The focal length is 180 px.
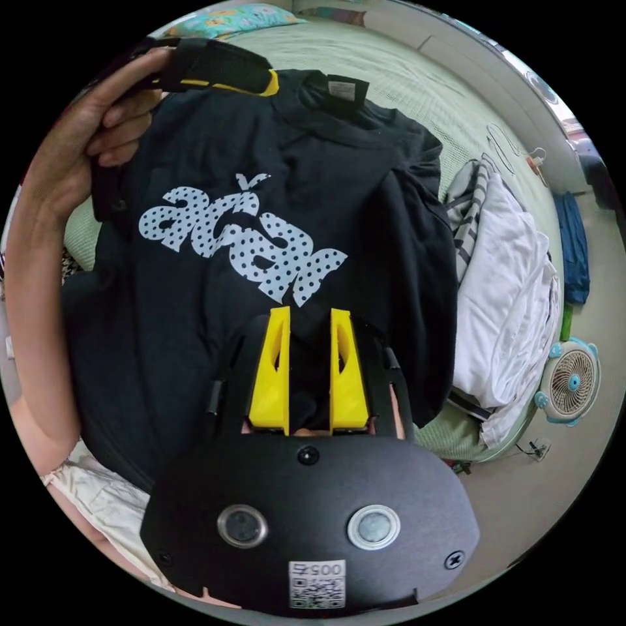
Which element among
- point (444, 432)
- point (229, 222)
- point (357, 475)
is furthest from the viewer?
point (444, 432)

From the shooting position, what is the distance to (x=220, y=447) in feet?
0.145

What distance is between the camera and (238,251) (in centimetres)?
14.9

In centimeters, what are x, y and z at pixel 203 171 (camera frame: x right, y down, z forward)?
(-12.4, -16.0, 14.2)

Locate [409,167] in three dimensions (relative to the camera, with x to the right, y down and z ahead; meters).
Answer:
(0.115, -0.182, 0.161)

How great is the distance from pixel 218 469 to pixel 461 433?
38.2 centimetres

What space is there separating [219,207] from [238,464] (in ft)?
0.662

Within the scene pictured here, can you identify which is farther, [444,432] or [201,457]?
[444,432]

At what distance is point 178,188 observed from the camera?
0.460 feet

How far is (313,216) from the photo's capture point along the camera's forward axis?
6.29 inches

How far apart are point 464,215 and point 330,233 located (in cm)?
16.9

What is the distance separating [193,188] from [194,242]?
68 millimetres

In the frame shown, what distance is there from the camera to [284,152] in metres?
0.149

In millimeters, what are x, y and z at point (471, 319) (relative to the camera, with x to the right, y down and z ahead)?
(170, 4, 154)

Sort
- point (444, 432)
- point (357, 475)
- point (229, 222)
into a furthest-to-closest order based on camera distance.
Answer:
point (444, 432), point (229, 222), point (357, 475)

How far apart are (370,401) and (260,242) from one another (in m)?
0.150

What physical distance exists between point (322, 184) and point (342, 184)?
0.021 m

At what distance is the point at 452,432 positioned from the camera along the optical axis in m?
0.217

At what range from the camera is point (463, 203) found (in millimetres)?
153

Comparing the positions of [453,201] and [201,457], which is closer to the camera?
[201,457]

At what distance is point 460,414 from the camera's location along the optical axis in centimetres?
20.5

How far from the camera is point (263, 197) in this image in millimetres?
151

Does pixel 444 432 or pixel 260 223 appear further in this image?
pixel 444 432
